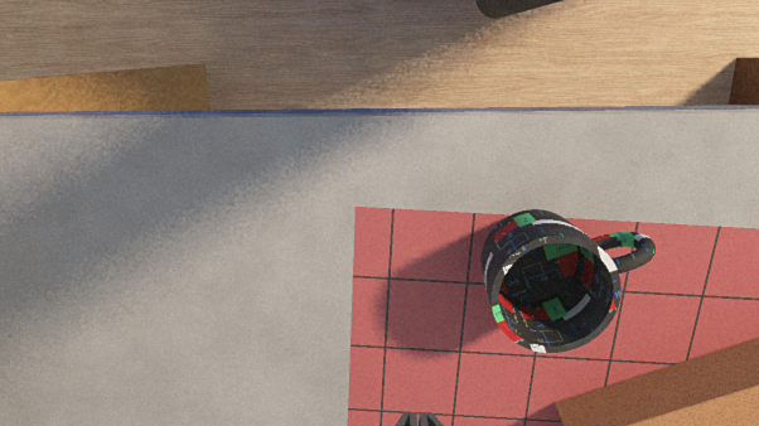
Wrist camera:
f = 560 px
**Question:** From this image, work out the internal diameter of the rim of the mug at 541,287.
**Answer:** 0.066m

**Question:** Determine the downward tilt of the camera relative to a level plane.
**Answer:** 73 deg

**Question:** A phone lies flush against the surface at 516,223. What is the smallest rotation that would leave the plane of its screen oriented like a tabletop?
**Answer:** 87 deg

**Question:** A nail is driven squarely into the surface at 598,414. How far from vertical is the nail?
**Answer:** 90 deg

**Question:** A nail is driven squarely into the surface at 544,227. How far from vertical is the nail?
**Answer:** 88 deg

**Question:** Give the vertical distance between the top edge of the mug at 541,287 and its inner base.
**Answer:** 0.059m

